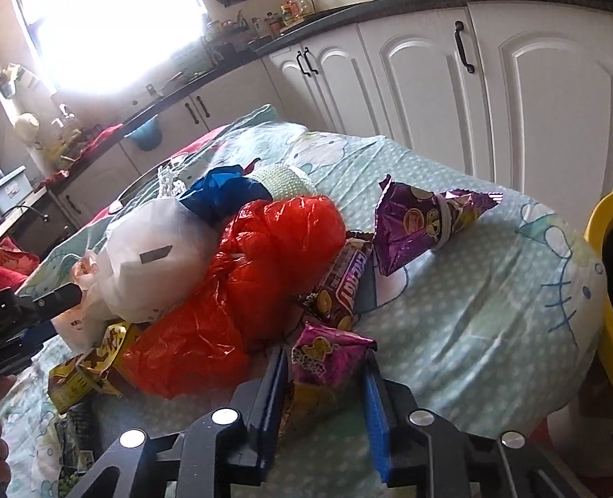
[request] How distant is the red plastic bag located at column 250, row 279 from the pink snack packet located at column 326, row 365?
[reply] The Euclidean distance from the pink snack packet located at column 326, row 365 to the red plastic bag located at column 250, row 279 measures 2.3 in.
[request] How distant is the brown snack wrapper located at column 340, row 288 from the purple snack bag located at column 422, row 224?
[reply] The Euclidean distance from the purple snack bag located at column 422, row 224 to the brown snack wrapper located at column 340, row 288 measures 2.1 in.
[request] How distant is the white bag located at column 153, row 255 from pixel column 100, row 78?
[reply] The Euclidean distance from pixel column 100, row 78 to the white bag located at column 153, row 255 measures 86.0 in.
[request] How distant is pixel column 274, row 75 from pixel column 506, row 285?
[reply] The Euclidean distance from pixel column 506, row 285 to pixel column 274, row 75 measures 64.4 in.
